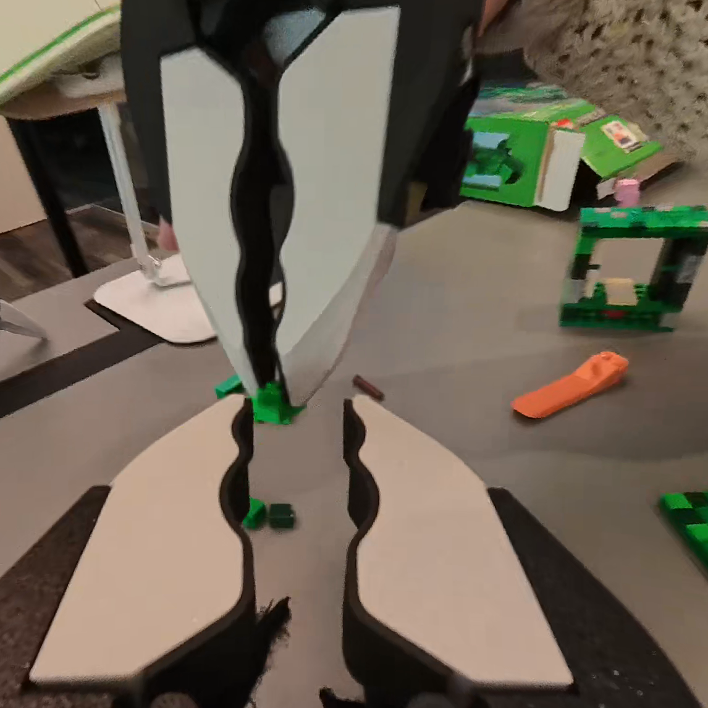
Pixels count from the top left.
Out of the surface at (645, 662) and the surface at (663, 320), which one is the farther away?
surface at (663, 320)
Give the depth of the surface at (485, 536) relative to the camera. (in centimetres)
8.3
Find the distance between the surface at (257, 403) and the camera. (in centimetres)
14.7
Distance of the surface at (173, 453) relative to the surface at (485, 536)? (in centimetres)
6.2
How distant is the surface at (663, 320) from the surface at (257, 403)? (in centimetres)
29.2
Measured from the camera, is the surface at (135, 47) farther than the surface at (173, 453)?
yep
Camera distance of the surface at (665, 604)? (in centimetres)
18.3
